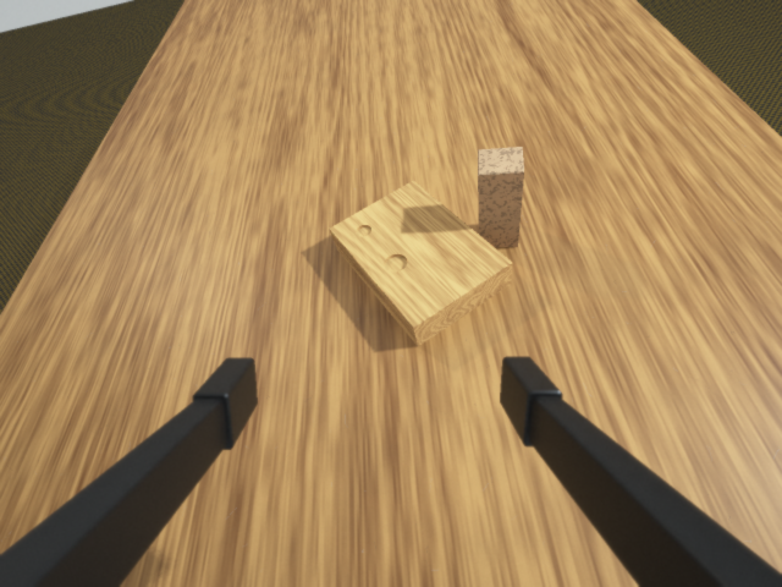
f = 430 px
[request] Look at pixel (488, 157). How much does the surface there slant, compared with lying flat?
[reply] approx. 0°
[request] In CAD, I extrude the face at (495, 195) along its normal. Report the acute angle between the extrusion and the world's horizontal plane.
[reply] approx. 0°
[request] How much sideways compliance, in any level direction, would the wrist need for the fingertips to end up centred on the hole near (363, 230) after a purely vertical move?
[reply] approx. 9 inches
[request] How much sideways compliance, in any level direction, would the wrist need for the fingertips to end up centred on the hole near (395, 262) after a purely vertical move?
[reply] approx. 7 inches
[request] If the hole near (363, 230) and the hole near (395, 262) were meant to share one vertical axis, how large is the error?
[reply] approx. 2 inches
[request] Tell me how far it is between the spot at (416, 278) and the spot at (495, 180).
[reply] approx. 4 inches
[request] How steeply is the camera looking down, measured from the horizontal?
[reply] approx. 52°
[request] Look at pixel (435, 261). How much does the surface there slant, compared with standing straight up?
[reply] approx. 90°
